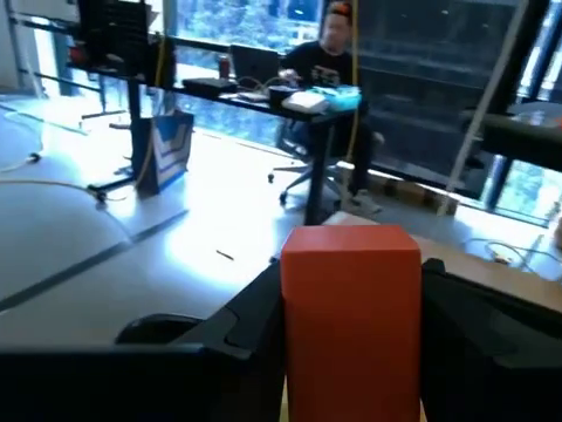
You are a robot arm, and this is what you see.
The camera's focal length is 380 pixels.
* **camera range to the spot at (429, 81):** 287 cm
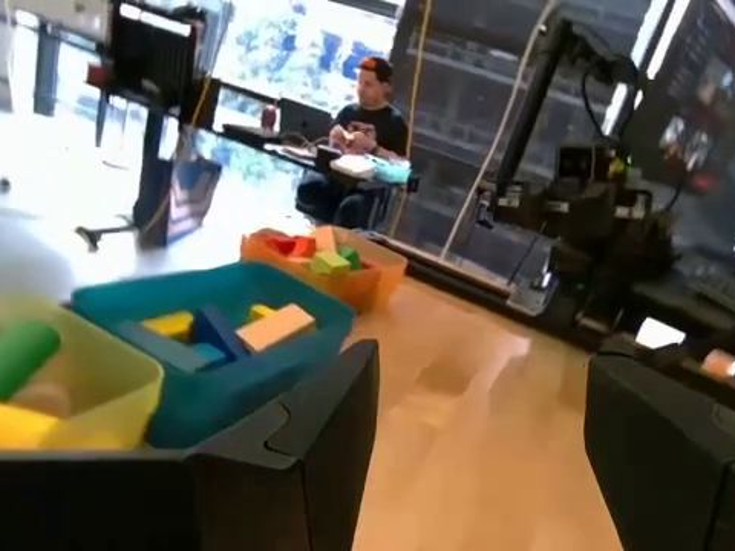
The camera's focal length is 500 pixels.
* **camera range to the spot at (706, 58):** 102 cm
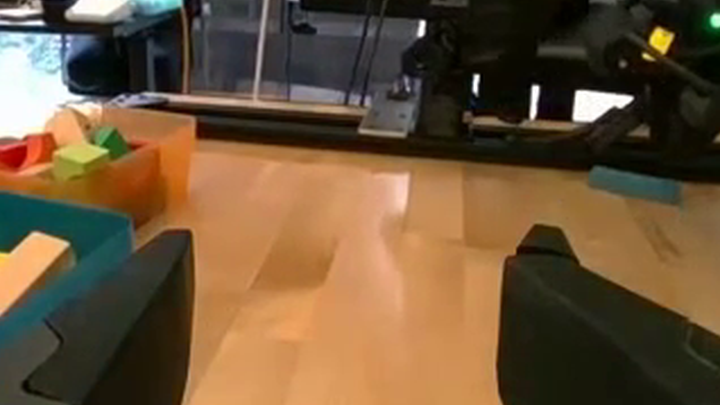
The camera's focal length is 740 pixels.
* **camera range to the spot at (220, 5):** 342 cm
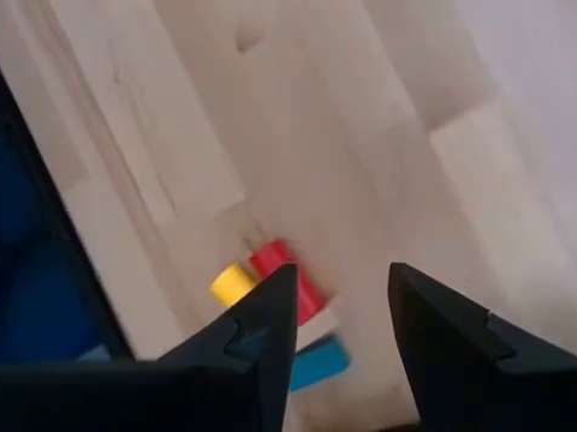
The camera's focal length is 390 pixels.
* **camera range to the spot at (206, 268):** 33 cm
